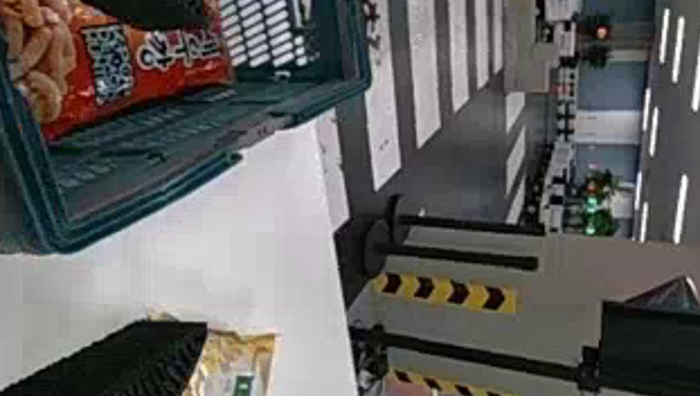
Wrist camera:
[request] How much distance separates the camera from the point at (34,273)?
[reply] Its depth is about 34.9 cm.
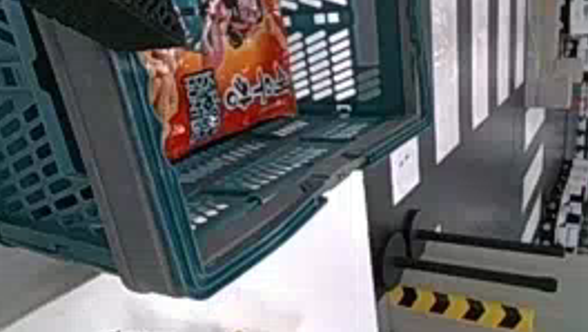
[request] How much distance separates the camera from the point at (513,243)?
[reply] Its depth is about 259.6 cm.
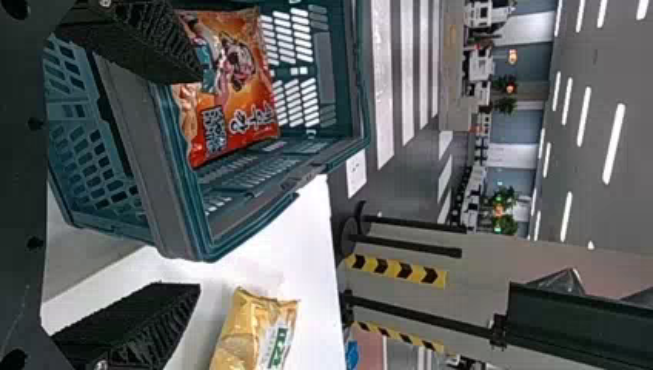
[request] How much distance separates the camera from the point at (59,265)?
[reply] Its depth is about 27.5 cm.
